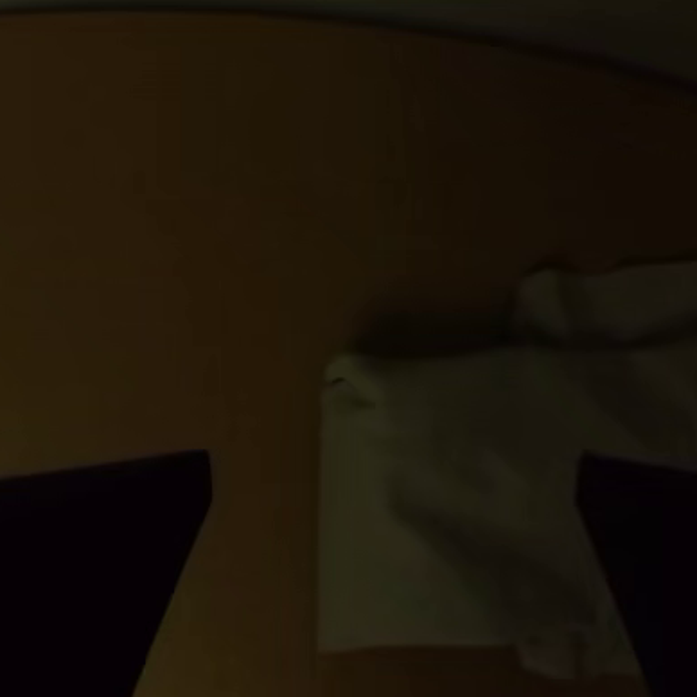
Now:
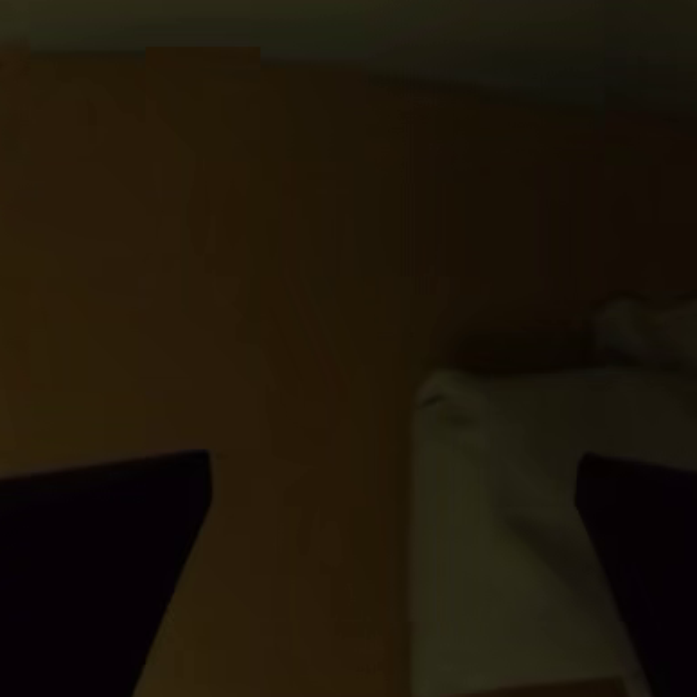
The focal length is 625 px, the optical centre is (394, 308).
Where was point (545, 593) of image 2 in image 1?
[437, 569]
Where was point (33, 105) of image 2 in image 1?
out of view
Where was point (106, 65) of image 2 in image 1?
[46, 29]
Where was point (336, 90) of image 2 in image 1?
[273, 45]
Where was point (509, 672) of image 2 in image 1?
[406, 635]
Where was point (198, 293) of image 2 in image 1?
[130, 268]
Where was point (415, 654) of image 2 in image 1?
[324, 612]
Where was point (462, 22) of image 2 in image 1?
out of view
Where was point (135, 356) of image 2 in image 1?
[73, 332]
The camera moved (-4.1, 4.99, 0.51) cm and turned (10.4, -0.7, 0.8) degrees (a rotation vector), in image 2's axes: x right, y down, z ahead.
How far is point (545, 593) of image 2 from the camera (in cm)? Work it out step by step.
Same point in image 1: (437, 569)
Lens distortion: too large to triangulate
Depth by eye ~ 25.5 cm
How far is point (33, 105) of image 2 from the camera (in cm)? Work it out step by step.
Same point in image 1: out of view, so can't triangulate
Depth by eye ~ 37.8 cm
